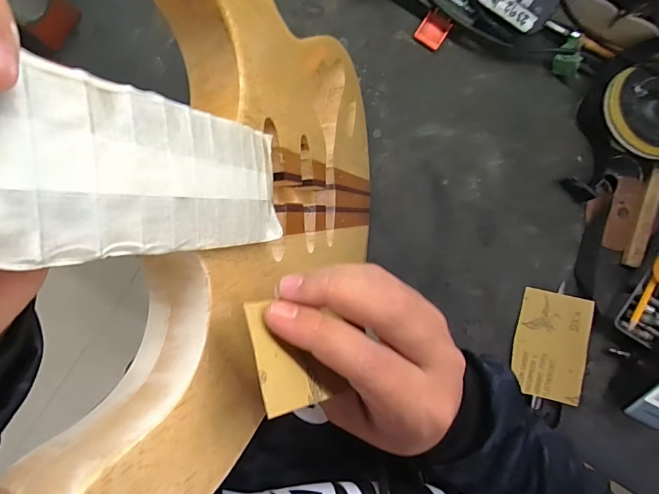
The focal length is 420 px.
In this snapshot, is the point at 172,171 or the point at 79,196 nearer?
the point at 79,196

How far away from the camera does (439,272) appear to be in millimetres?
551

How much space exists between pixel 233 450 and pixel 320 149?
0.24m

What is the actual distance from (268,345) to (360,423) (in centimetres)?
7.5

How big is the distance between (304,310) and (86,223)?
0.09m

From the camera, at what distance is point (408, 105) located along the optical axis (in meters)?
0.56

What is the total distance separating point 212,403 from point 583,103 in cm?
59.3

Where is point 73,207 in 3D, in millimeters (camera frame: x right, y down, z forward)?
(-70, -11, 110)

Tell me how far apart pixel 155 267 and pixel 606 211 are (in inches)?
22.76

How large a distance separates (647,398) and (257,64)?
58.3 centimetres

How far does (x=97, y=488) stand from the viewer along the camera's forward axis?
0.410 ft

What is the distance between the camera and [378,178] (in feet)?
1.81

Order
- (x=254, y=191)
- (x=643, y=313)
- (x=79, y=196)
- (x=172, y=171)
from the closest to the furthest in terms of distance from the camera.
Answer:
1. (x=79, y=196)
2. (x=172, y=171)
3. (x=254, y=191)
4. (x=643, y=313)

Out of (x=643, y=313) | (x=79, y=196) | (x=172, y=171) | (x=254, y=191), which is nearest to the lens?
(x=79, y=196)

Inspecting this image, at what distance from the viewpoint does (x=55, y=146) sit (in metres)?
0.11

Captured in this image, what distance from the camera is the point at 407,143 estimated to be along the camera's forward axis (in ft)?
1.83

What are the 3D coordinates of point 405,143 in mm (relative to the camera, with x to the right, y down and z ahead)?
(100, -137, 557)

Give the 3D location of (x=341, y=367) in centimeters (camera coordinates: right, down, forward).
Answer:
(0.5, 4.9, 16.8)

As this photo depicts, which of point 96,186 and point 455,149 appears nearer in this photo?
point 96,186

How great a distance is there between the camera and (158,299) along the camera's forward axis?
0.19m

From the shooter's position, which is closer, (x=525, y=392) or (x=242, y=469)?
(x=242, y=469)

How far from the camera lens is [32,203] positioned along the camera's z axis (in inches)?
3.92

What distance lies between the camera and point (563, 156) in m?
0.57
